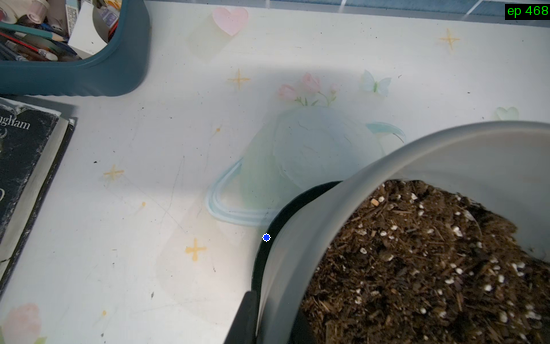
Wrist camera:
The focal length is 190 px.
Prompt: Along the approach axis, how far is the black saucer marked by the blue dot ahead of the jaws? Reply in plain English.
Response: Around 4.4 inches forward.

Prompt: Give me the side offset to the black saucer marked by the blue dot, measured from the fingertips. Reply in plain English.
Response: That's 0.1 inches left.

